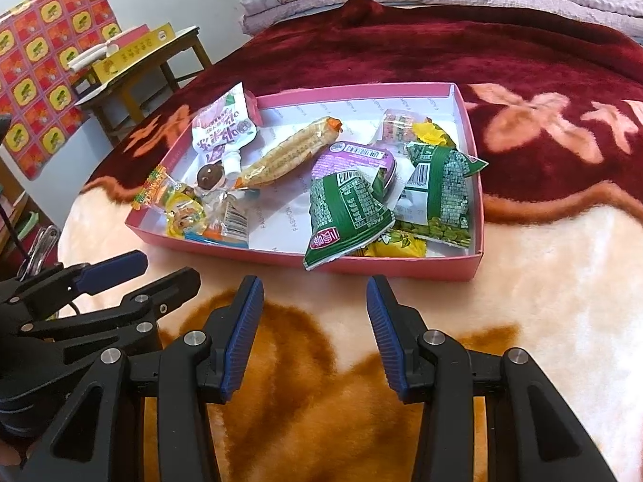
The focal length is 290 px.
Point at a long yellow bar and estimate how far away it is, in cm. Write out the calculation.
Location: (290, 158)
Edges: (240, 187), (340, 121)
Size in pixels = √((340 − 240)² + (187 − 121)²) = 120 px
Real size ≈ 9.1 cm
Depth = focal length × real size ÷ size in pixels = 290 × 9.1 ÷ 120 = 22.0 cm
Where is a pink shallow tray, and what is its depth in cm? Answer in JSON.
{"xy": [411, 265], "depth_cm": 14.5}
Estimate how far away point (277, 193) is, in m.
0.237
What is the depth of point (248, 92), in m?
0.283
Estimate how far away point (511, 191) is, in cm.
18.0
